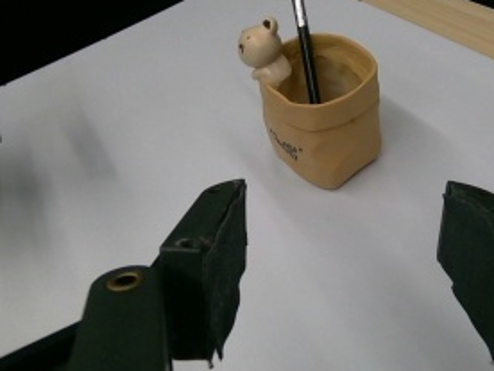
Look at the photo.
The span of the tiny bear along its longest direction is 3.6 cm.
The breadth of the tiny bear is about 2.5 cm.
